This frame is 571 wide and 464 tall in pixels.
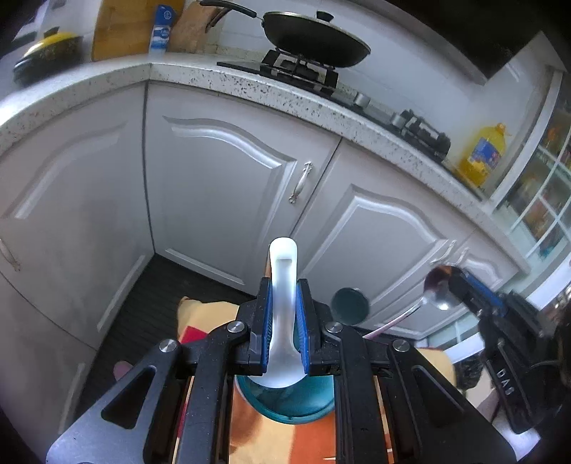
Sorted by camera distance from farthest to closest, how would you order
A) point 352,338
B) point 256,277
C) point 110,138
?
point 256,277, point 110,138, point 352,338

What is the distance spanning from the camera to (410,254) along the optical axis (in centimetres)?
53.3

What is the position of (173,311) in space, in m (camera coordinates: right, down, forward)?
(-0.396, 0.281, 0.691)

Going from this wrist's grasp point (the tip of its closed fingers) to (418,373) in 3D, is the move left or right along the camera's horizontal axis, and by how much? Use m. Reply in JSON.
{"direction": "right", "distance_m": 0.045}

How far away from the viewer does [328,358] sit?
0.07 meters

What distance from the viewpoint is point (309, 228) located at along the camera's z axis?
546 mm

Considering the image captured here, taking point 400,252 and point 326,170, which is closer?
point 326,170

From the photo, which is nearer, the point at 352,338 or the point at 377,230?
the point at 352,338

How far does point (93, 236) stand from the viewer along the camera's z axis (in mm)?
388

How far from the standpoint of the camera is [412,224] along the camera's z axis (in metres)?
0.47

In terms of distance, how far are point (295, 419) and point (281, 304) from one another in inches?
5.08

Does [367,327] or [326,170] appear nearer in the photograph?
[326,170]

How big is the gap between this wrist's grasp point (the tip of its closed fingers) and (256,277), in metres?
0.63

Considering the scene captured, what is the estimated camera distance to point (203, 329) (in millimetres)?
277

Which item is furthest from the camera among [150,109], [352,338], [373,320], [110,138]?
[373,320]

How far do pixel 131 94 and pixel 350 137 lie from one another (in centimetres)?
46.2

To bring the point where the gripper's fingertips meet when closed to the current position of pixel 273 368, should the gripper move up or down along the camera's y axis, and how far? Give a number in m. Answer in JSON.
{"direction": "down", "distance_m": 0.061}

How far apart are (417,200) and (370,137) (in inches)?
7.59

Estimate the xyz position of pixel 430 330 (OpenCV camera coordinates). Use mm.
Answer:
(730, 481, 830)

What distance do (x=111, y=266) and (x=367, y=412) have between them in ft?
2.32

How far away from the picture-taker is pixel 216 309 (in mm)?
305

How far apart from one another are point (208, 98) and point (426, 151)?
1.741 ft

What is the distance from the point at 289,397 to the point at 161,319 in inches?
26.34

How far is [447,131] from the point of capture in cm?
72.1

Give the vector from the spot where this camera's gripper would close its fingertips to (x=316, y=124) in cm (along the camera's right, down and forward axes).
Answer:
(6.2, -23.6, 23.5)

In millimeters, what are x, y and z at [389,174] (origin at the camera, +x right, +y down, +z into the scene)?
(218, -121, 401)

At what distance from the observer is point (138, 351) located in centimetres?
54.3
